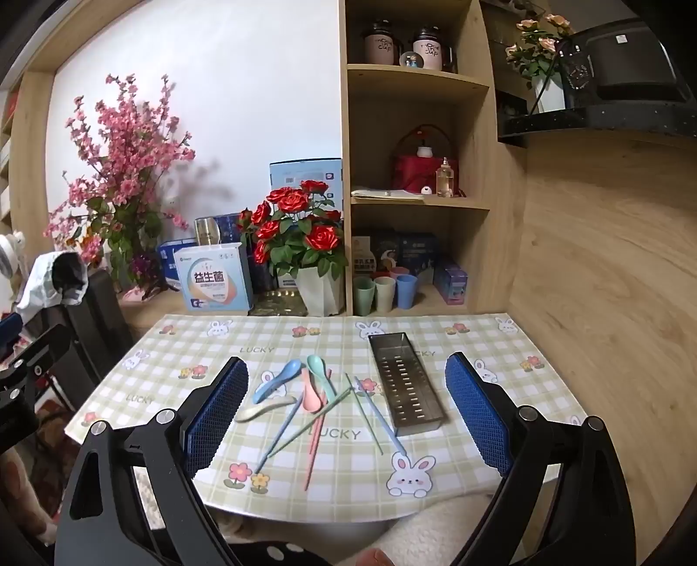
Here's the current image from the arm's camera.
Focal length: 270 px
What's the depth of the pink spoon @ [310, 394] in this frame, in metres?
0.514 metres
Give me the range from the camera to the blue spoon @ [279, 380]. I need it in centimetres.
55.4 centimetres
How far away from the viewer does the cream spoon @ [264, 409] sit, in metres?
0.487 metres
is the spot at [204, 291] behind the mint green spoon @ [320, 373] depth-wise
Yep
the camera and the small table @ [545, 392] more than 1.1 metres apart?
Nope
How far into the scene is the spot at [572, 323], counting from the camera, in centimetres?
47.6 centimetres
